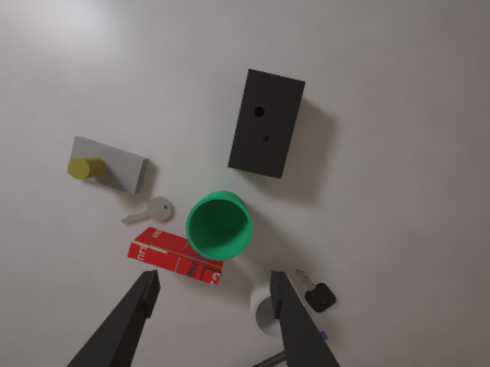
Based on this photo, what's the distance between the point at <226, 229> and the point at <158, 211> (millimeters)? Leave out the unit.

71

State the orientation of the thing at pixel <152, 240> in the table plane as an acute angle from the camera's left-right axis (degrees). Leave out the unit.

19

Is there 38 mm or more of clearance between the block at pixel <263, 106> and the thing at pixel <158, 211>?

yes

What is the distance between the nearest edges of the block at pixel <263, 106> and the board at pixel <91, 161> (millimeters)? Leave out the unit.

79

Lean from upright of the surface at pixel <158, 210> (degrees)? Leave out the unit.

89

